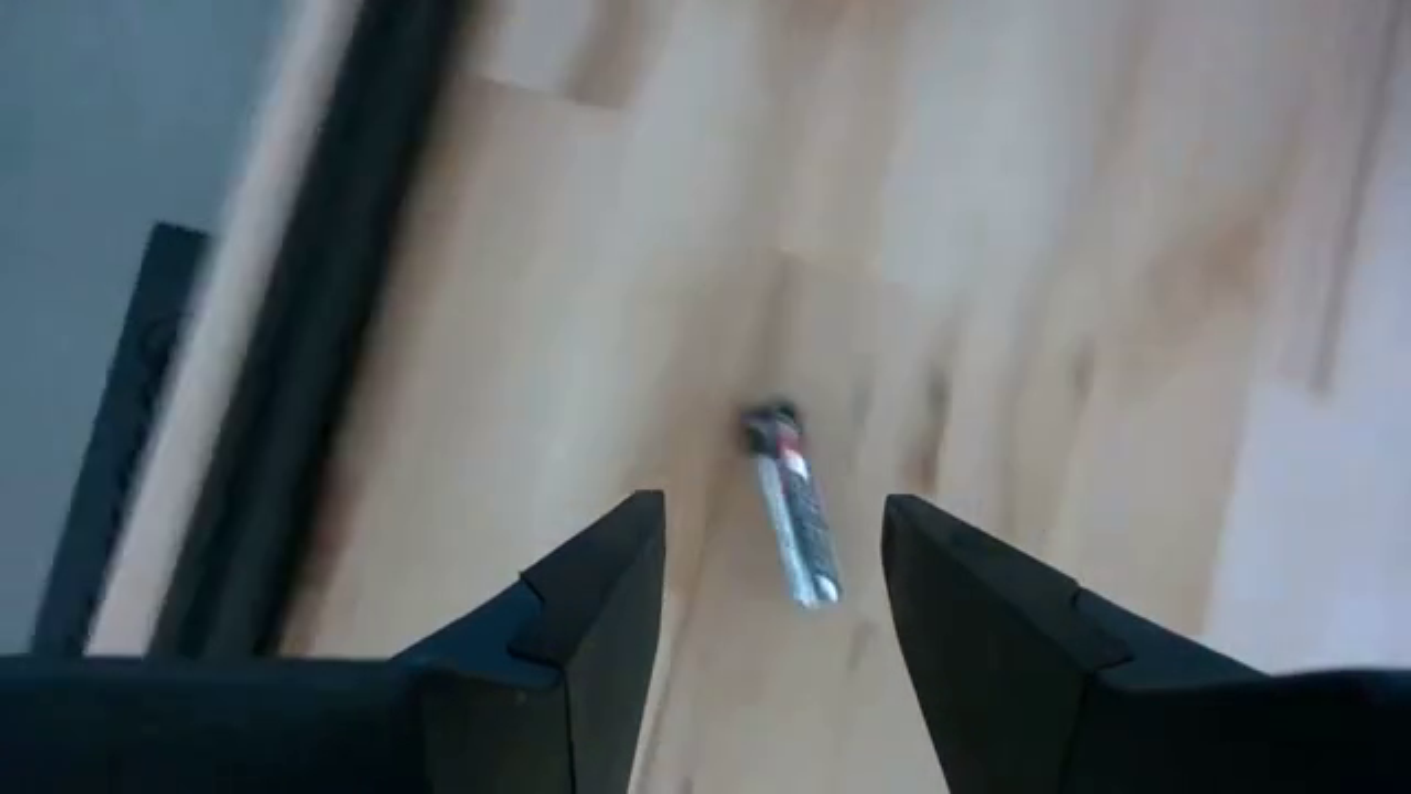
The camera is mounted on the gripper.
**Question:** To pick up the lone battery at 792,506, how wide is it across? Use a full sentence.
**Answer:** The width across the lone battery at 792,506 works out to 0.014 metres.

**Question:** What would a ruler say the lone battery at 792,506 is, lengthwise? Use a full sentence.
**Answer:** Measured end to end, the lone battery at 792,506 is approximately 0.052 metres.

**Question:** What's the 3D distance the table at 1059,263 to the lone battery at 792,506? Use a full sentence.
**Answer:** The distance from the table at 1059,263 to the lone battery at 792,506 is 0.099 metres.

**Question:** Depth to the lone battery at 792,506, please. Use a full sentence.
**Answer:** The lone battery at 792,506 appears at a camera distance of 0.181 metres.

